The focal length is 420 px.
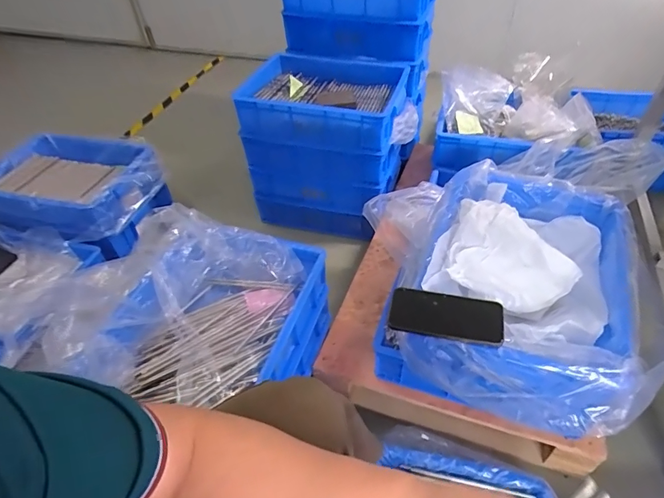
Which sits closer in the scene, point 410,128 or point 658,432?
point 658,432

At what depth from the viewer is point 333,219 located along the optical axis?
1.23m

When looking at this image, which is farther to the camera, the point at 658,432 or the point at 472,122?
the point at 472,122

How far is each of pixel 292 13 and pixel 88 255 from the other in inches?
33.74

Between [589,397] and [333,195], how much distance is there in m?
0.80

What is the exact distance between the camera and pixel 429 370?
64.1 centimetres

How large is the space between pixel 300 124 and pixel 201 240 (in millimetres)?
416

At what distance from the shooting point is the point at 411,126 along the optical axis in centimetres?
109.7

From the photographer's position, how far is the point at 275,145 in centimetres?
111.8

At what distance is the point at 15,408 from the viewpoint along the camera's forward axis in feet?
0.70

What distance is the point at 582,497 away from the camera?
34.8cm

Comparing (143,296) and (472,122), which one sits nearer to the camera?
(143,296)

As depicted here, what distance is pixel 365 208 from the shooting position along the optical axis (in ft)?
3.17

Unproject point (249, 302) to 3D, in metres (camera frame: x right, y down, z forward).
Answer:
(-0.162, 0.106, 0.840)

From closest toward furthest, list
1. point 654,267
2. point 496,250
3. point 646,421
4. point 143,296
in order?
point 496,250 → point 143,296 → point 646,421 → point 654,267

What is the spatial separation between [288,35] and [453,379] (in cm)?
103.7

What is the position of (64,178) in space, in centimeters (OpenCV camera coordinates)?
(-80.8, -21.2, 133.6)

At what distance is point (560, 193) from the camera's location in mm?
765

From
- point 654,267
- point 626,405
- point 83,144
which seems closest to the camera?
point 626,405

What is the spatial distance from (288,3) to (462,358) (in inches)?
39.15

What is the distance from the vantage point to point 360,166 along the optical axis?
3.519 ft

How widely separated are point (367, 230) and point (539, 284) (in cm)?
61.5

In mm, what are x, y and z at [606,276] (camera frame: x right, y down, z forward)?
(466, 46, 681)
